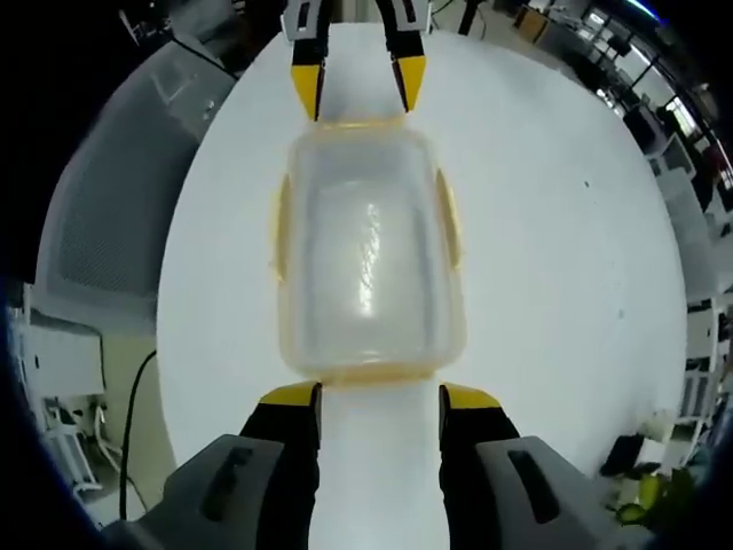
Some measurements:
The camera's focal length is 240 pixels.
Query: Give me the depth of pixel (562, 268). Answer in cm.
Result: approx. 22.1 cm
Query: Depth of pixel (518, 136) minus depth of pixel (521, 422) in cm?
Result: approx. 7.6 cm
Query: depth of pixel (345, 241)
Answer in cm.
Result: approx. 21.3 cm
